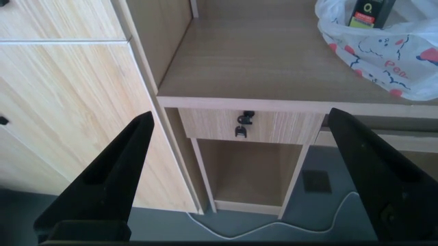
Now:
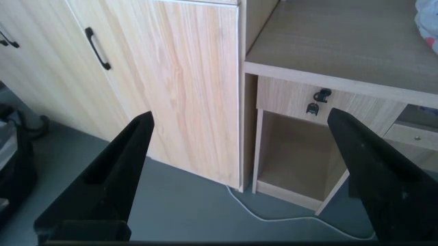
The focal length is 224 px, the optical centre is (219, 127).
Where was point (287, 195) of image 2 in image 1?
[247, 207]
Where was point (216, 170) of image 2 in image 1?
[169, 200]
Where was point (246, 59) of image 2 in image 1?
[159, 93]
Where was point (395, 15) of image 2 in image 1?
[303, 22]
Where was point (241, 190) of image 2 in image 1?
[201, 213]
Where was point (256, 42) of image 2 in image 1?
[169, 71]
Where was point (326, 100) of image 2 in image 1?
[251, 122]
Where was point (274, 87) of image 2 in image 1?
[197, 115]
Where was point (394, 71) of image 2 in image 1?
[308, 83]
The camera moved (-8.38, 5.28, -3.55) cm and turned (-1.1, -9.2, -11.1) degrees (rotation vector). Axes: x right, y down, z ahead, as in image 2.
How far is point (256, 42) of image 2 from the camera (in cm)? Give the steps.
In image 1: (169, 71)
Lens distortion: small
Corrected for the turn = (169, 71) rotated by (1.1, 9.2, 11.1) degrees = (217, 62)
Disparity in x = 217 - 256 = -39 px
Pixels from centre = 217 - 219 = -2 px
Depth = (focal length * move right - pixels from centre * move ahead) / disparity = (224 * (-8.38) - (-2) * (-3.55)) / (-39) = (-1877.12 - 7.1) / (-39) = -1884.22 / (-39) = 48.3 cm
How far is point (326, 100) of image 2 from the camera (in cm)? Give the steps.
In image 1: (251, 122)
Lens distortion: small
Corrected for the turn = (251, 122) rotated by (1.1, 9.2, 11.1) degrees = (289, 128)
Disparity in x = 289 - 326 = -37 px
Pixels from centre = 289 - 219 = 70 px
Depth = (focal length * move right - pixels from centre * move ahead) / disparity = (224 * (-8.38) - 70 * (-3.55)) / (-37) = (-1877.12 - (-248.5)) / (-37) = -1628.62 / (-37) = 44.0 cm
